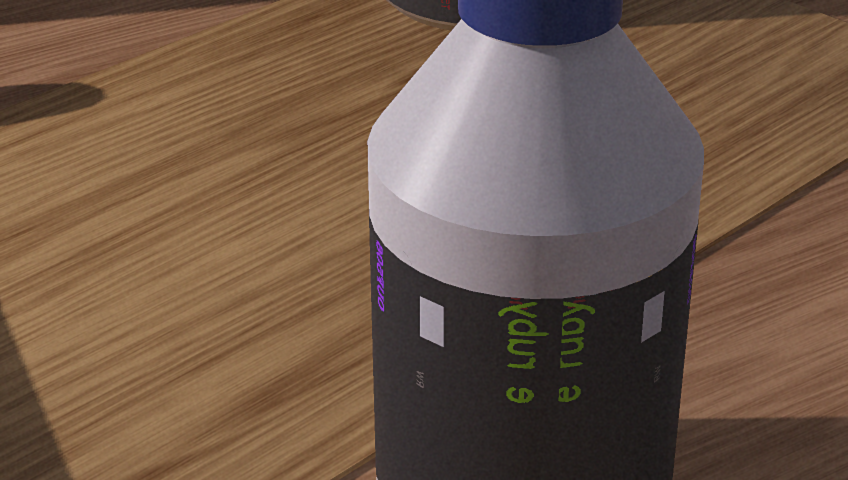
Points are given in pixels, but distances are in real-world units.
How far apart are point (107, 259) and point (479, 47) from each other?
0.615 ft

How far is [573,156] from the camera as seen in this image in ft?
0.972

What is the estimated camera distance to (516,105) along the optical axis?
0.973 feet

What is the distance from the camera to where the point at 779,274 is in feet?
1.484

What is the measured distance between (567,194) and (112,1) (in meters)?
0.341

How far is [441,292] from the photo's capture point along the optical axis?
0.309m

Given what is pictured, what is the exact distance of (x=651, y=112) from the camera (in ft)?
1.004

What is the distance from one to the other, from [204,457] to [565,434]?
0.104 m

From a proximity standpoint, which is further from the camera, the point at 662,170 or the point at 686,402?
the point at 686,402

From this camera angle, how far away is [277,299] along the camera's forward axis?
1.446 ft

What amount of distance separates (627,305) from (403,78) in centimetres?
24.8

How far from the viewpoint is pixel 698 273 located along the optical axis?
453 millimetres

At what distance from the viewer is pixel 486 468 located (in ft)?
1.071

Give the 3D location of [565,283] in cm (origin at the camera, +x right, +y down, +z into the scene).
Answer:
(2.5, 0.8, 30.1)

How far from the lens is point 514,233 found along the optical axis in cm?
29.6

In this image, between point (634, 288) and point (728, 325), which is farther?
point (728, 325)

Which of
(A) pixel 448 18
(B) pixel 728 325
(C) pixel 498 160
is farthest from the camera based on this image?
(A) pixel 448 18

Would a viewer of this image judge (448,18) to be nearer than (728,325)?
No

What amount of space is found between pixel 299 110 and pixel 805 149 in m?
0.156

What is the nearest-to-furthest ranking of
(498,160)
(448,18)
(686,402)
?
1. (498,160)
2. (686,402)
3. (448,18)

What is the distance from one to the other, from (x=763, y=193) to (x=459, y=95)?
0.204 metres

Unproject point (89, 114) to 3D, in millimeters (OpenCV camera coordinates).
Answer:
(-105, -39, 525)

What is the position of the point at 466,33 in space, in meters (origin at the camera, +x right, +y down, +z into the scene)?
(0.008, -0.038, 0.305)
